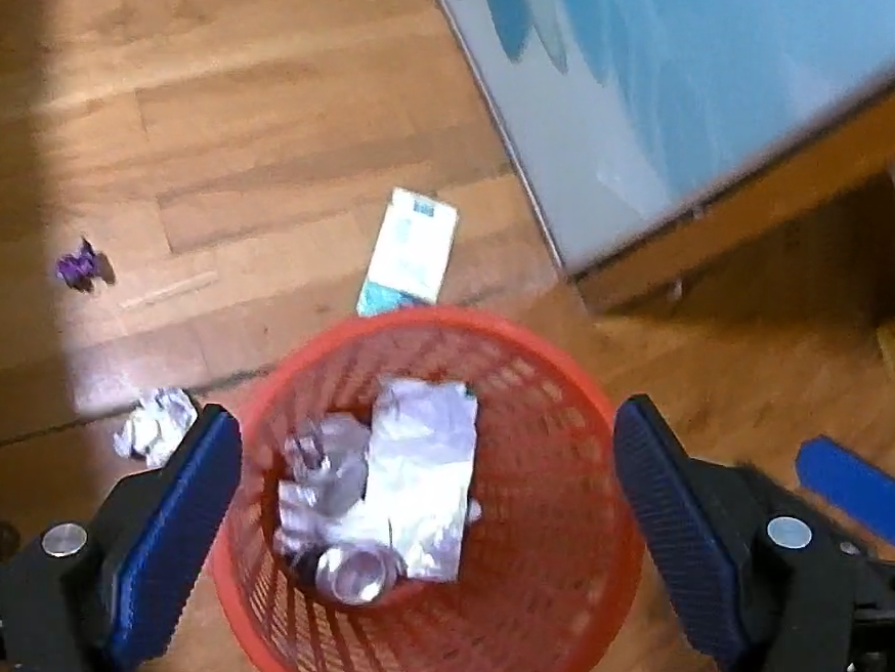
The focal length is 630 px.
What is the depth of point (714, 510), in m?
0.078
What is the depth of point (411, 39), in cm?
74.0
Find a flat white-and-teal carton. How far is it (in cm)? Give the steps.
Pixel: (411, 252)
Edge pixels: (372, 249), (445, 271)
Size in pixels = √((445 − 372)² + (271 − 249)²) = 76 px
Actual size ≈ 7.8 cm
Depth = focal length × actual size / size in pixels = 630 × 7.8 / 76 = 64.7 cm
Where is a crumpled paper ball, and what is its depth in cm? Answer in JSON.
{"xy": [154, 427], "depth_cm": 50.2}
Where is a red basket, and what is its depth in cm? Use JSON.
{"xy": [556, 666], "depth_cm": 33.8}
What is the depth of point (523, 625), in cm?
40.7
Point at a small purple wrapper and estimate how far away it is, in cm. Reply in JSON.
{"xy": [83, 266], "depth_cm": 53.1}
